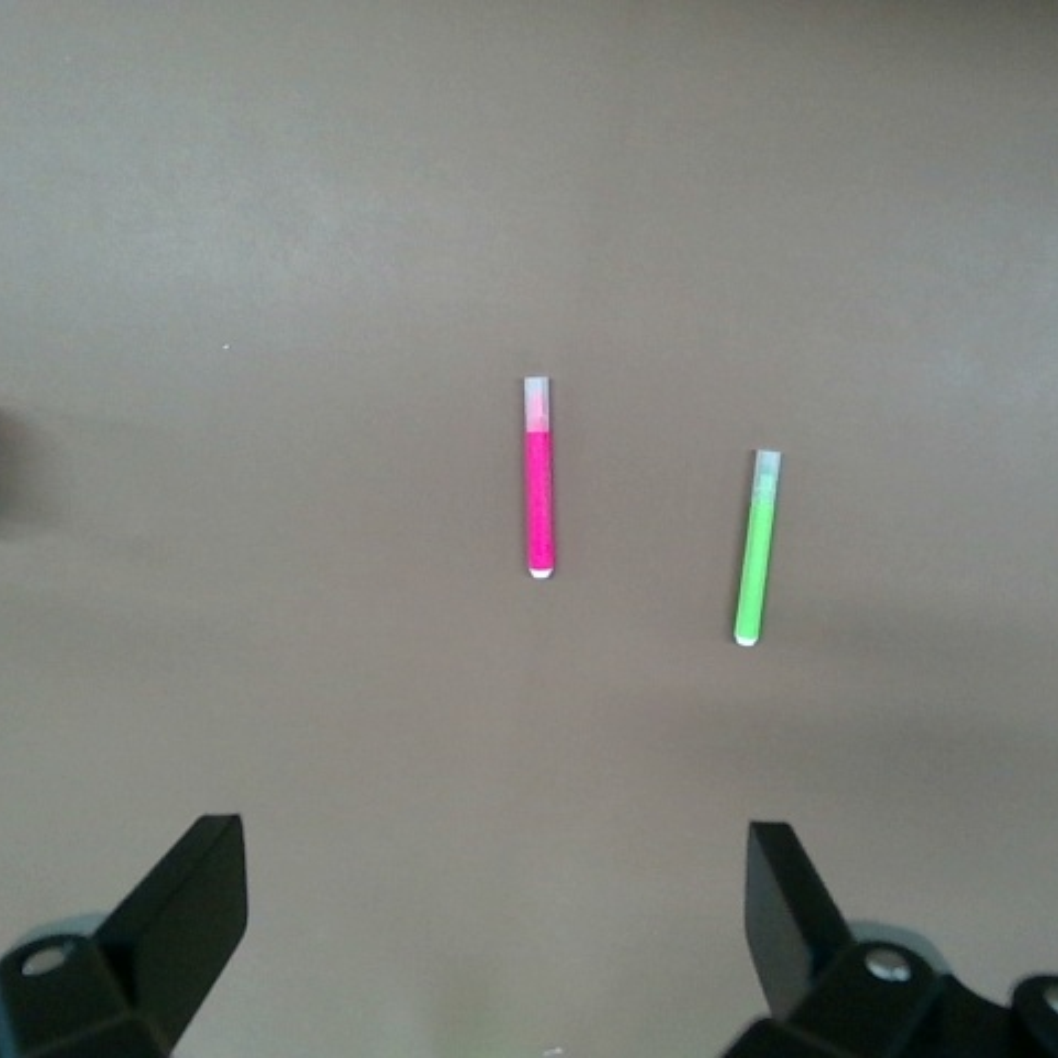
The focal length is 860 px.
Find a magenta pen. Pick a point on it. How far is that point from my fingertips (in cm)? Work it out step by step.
Where the fingertips would meet: at (504, 843), depth ~ 16.4 cm
Magenta pen: at (538, 503), depth ~ 56.1 cm
Ahead = object depth - fingertip depth = 56.1 - 16.4 = 39.7 cm
Right of the fingertips ~ -0.4 cm
Down from the fingertips ~ -7.9 cm
Straight-line distance = sqrt(ahead**2 + right**2 + down**2) = sqrt(39.7**2 + (-0.4)**2 + (-7.9)**2) = 40.5 cm
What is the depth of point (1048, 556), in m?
0.57
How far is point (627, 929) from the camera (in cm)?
62.3
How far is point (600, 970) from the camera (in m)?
0.63
